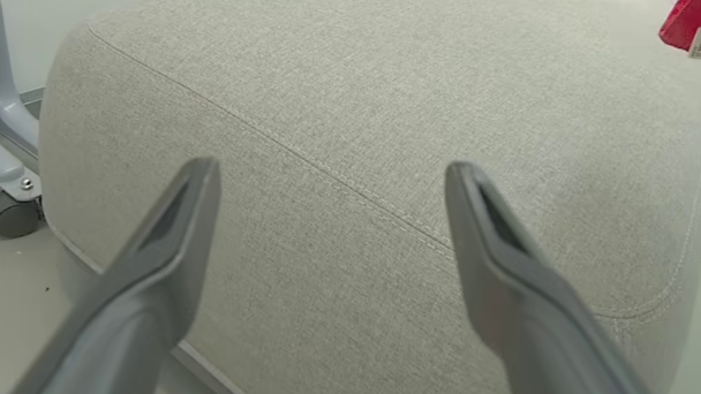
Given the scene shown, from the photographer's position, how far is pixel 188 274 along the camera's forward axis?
8.7 cm

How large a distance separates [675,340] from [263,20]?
37.5cm

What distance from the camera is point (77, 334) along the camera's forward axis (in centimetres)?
7.0

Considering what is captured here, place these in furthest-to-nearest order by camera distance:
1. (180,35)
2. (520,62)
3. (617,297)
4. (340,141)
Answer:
(520,62)
(180,35)
(340,141)
(617,297)

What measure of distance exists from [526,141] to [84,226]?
38.2 cm

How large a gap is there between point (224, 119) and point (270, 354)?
17.0 centimetres

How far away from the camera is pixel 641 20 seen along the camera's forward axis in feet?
2.40

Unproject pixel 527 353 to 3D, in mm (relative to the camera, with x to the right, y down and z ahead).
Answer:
(24, 21, 79)

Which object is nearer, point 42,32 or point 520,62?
point 520,62

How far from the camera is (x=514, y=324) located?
0.08 metres

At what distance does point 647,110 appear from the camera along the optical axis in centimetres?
50.4

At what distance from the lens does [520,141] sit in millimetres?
400

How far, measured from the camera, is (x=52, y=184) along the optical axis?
51.2cm

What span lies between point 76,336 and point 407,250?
0.922 ft

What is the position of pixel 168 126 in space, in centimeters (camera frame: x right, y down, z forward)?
(-13.5, -5.3, 40.9)

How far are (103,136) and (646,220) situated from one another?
0.40 metres

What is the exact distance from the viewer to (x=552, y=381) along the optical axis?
0.07 m

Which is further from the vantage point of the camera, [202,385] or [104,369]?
[202,385]

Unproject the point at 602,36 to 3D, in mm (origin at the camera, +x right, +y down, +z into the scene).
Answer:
(279, -179, 628)

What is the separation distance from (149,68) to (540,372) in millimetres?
415

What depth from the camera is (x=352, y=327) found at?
35.8 cm

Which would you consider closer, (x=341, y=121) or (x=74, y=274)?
(x=341, y=121)

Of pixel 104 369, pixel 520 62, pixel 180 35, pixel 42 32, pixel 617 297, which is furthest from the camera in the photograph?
pixel 42 32
